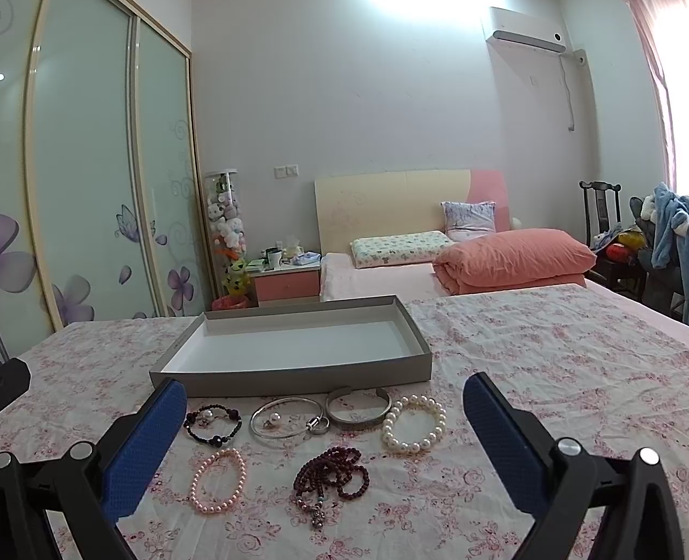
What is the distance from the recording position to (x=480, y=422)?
0.091 metres

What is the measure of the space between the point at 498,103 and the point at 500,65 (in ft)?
1.233

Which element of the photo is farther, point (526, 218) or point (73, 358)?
point (526, 218)

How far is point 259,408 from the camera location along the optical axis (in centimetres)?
32.1

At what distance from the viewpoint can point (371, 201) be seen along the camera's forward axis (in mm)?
2360

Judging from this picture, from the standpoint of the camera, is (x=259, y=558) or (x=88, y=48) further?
(x=88, y=48)

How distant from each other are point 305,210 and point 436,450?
7.573 ft

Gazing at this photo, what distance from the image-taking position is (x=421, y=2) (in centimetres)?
201.3

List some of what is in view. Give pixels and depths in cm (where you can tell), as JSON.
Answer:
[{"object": "black bead bracelet", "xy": [213, 422]}, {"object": "grey cuff", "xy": [359, 408], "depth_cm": 31.7}, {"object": "dark red bead string", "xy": [332, 479]}, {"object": "empty grey tray", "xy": [294, 379], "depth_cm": 33.7}, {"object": "silver bangle", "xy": [284, 416]}, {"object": "white pearl bracelet", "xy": [413, 425]}]

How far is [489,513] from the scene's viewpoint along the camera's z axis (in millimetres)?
172

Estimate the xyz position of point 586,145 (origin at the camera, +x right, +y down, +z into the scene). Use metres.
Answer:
(2.304, -1.261, 2.346)

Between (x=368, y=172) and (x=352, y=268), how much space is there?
81.8 centimetres

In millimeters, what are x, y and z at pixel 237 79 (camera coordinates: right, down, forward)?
(-807, -1553, 2151)

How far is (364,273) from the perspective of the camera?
1.916 metres

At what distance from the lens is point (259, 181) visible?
236.0 cm

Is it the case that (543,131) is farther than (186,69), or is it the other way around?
(543,131)

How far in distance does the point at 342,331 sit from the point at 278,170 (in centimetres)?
210.7

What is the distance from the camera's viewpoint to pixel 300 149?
7.600 feet
